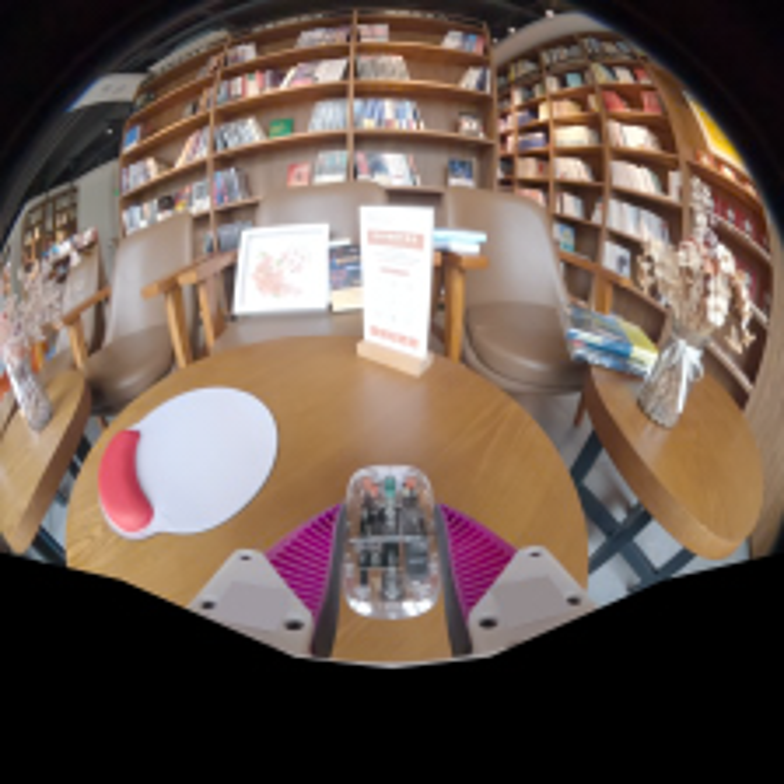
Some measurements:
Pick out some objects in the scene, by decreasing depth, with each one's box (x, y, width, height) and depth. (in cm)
1. book: [553, 220, 25, 32]; 232.5 cm
2. book: [602, 242, 28, 38]; 171.1 cm
3. book: [287, 161, 25, 25]; 158.9 cm
4. book: [448, 158, 28, 28]; 156.0 cm
5. book: [312, 150, 34, 36]; 142.3 cm
6. brown leather chair: [444, 189, 140, 203]; 94.5 cm
7. brown leather chair: [182, 182, 206, 172]; 88.2 cm
8. book: [329, 238, 35, 74]; 87.3 cm
9. framed picture: [234, 224, 95, 91]; 86.6 cm
10. book: [567, 304, 91, 64]; 47.6 cm
11. white sign stand: [357, 206, 77, 172]; 34.9 cm

